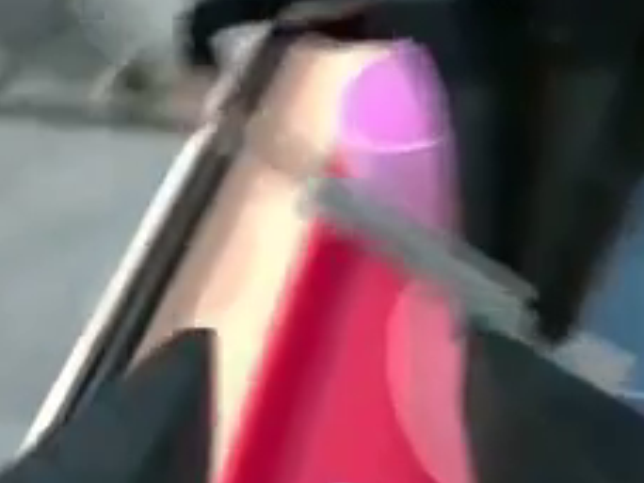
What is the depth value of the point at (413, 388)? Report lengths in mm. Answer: Approximately 488 mm.
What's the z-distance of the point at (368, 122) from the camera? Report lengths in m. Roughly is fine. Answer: Estimated at 0.55 m.
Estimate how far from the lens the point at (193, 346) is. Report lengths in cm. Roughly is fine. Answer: Roughly 10 cm.
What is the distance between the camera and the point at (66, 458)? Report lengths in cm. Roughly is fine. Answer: Maybe 7 cm.
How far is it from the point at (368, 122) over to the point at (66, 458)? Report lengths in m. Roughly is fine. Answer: 0.48 m
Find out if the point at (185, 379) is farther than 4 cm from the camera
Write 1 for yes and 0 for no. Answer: 1
